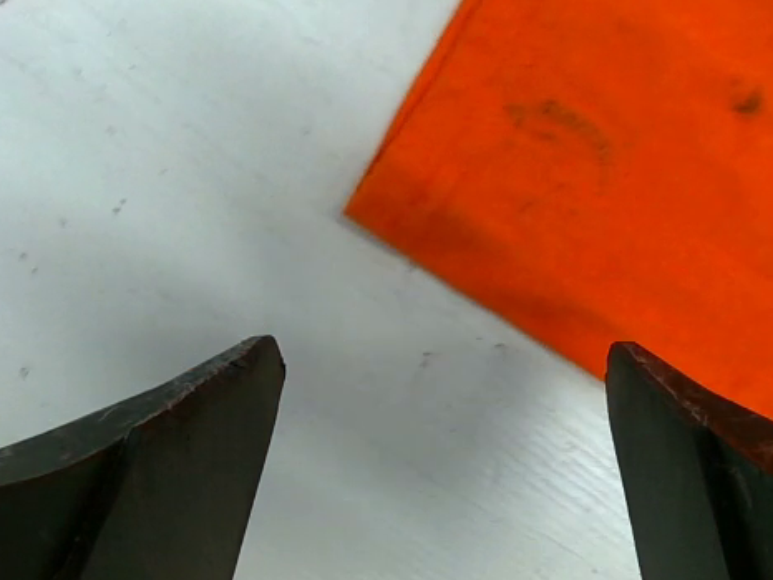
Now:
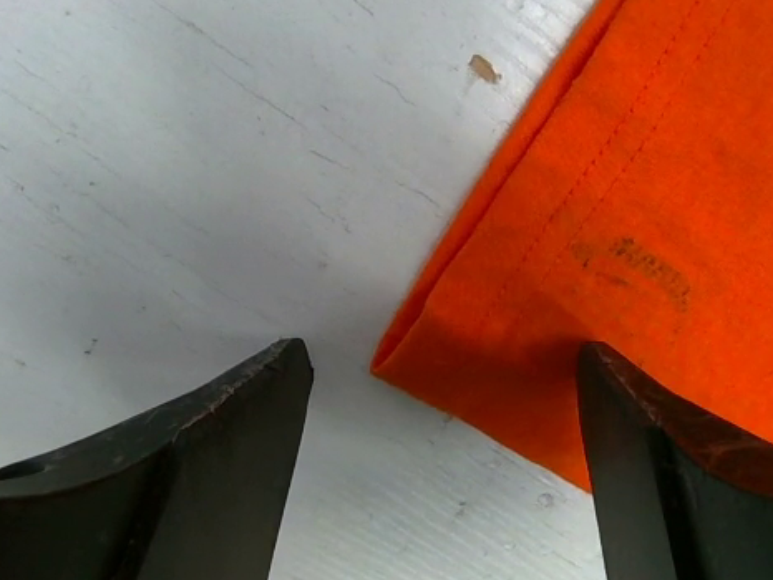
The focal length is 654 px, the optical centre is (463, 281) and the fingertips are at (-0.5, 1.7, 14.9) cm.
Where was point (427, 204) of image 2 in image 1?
[389, 77]
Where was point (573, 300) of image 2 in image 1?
[510, 154]
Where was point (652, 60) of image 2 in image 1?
out of view
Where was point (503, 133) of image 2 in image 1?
[448, 17]
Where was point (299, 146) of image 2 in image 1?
[289, 34]
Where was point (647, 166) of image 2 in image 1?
[562, 37]
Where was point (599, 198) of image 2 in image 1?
[526, 64]
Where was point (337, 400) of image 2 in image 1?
[317, 251]
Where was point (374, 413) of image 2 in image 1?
[348, 263]
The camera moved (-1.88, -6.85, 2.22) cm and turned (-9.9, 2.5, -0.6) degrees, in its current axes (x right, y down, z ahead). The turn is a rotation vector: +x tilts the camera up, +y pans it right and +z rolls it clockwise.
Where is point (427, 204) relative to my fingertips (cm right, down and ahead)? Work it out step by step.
In image 1: (389, 77)
Lens distortion: small
Corrected for the turn = (389, 77) rotated by (9.9, -2.5, 0.6) degrees = (356, -58)
Disparity in y = -58 − 204 = -262 px
Pixels from centre = -58 − 281 = -339 px
Depth = (focal length × move down − pixels from centre × move ahead) / disparity = (654 × (-6.85) − (-339) × 2.22) / (-262) = (-4479.9 − (-752.58)) / (-262) = -3727.32 / (-262) = 14.2 cm
Right of the camera = (x − centre x) × depth / focal length = (427 − 463) × 14.2 / 654 = -0.8 cm
Down from the camera = (y − centre y) × depth / focal length = (204 − 281) × 14.2 / 654 = -1.7 cm
From the fingertips = (right, down, depth) − fingertips = (-0.8, -1.7, 14.2) − (-0.5, 1.7, 14.9) = (-0.3, -3.4, -0.7) cm
Is that point where the fingertips would close? no
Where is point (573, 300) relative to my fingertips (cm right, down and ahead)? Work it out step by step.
In image 1: (510, 154)
Lens distortion: small
Corrected for the turn = (510, 154) rotated by (9.9, -2.5, 0.6) degrees = (485, 32)
Disparity in y = 32 − 300 = -268 px
Pixels from centre = 32 − 281 = -249 px
Depth = (focal length × move down − pixels from centre × move ahead) / disparity = (654 × (-6.85) − (-249) × 2.22) / (-268) = (-4479.9 − (-552.78)) / (-268) = -3927.12 / (-268) = 14.7 cm
Right of the camera = (x − centre x) × depth / focal length = (573 − 463) × 14.7 / 654 = 2.5 cm
Down from the camera = (y − centre y) × depth / focal length = (300 − 281) × 14.7 / 654 = 0.4 cm
From the fingertips = (right, down, depth) − fingertips = (2.5, 0.4, 14.7) − (-0.5, 1.7, 14.9) = (3.0, -1.3, -0.2) cm
Is that point where the fingertips would close? maybe
